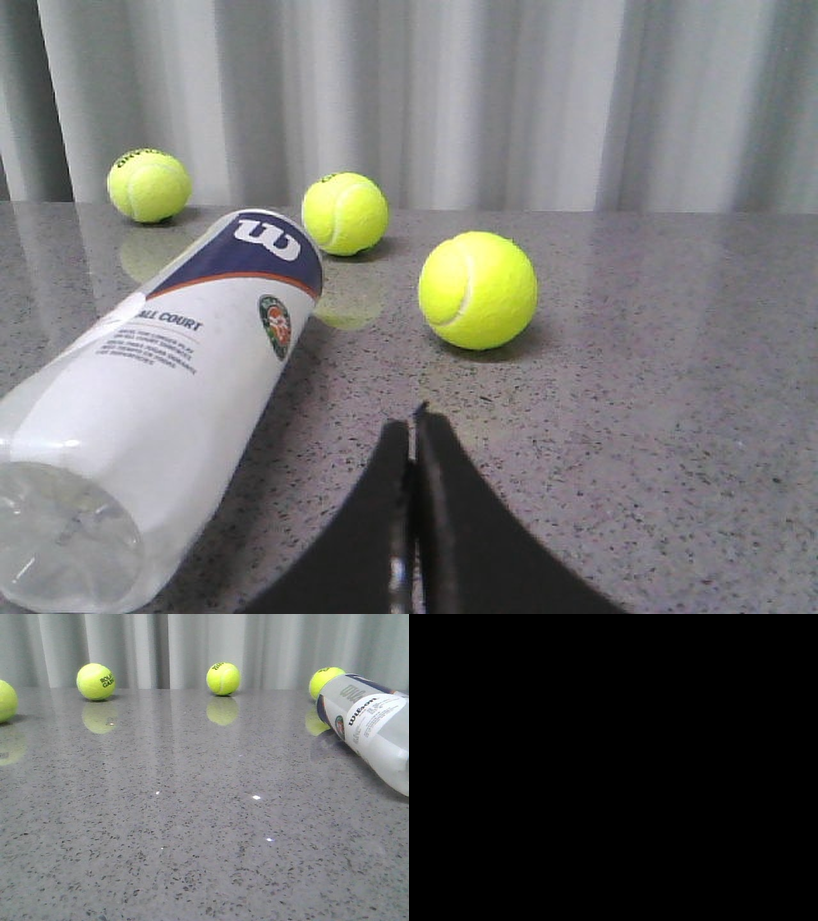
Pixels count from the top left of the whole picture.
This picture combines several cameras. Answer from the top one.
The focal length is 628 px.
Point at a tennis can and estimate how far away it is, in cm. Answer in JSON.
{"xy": [181, 386], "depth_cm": 20.3}
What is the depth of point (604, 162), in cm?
63.9
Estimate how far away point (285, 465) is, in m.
0.266
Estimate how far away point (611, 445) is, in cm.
28.3
